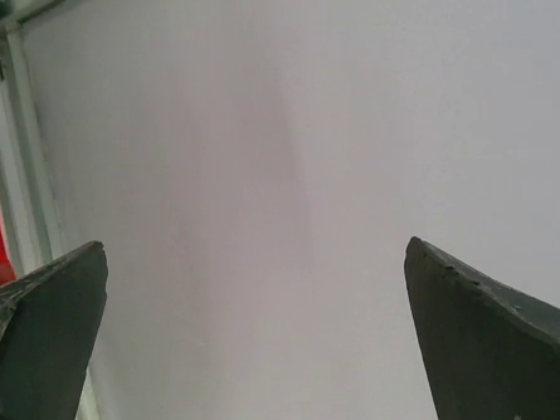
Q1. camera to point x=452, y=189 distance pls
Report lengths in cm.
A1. Approximately 19.0 cm

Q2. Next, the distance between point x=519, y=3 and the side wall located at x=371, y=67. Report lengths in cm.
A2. Approximately 5.6 cm

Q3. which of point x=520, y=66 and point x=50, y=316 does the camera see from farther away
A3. Point x=520, y=66

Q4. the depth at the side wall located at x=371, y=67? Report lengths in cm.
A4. Approximately 19.5 cm

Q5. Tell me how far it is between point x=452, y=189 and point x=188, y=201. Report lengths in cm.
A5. Approximately 13.9 cm

